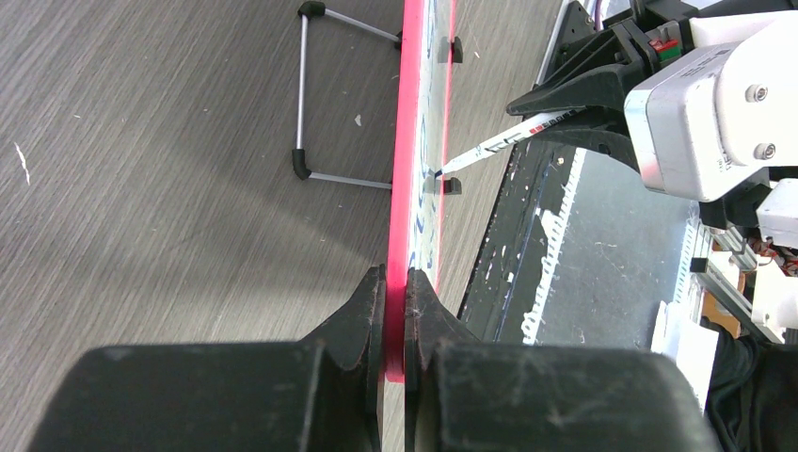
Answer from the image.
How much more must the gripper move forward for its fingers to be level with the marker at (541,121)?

Close to 13.0 cm.

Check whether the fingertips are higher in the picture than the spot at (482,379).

Yes.

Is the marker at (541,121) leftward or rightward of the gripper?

My answer: right.

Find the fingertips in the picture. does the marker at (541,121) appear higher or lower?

The marker at (541,121) is higher in the picture.

